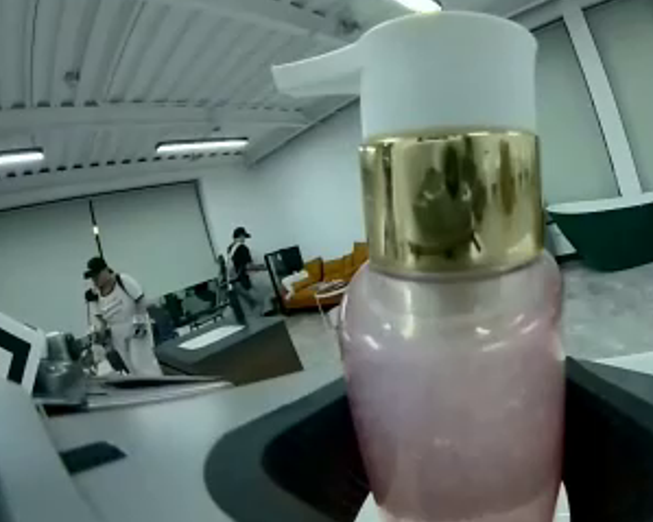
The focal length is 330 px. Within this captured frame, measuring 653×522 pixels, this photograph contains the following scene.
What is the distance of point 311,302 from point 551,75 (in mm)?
4195

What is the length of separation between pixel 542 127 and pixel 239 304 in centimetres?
309.5

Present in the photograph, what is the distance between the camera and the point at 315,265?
5347 millimetres

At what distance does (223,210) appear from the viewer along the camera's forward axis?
18.674ft

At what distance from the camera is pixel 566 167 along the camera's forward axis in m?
2.573

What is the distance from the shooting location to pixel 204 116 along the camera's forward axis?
389.0 centimetres

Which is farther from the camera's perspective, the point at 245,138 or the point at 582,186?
the point at 245,138

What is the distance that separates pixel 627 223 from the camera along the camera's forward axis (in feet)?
5.703

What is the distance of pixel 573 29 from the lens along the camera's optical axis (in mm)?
2048

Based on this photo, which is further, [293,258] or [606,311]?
[293,258]

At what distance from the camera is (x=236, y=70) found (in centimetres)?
319.7

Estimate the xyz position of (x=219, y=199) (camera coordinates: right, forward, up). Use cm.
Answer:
(-175.2, 566.2, 93.6)

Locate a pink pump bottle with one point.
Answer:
[455,376]

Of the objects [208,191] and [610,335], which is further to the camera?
[208,191]

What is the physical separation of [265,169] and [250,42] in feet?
10.489

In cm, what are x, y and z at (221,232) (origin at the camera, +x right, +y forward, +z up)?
(-167.1, 563.2, 42.0)

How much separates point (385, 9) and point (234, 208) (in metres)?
4.075

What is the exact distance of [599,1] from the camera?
177.4 cm
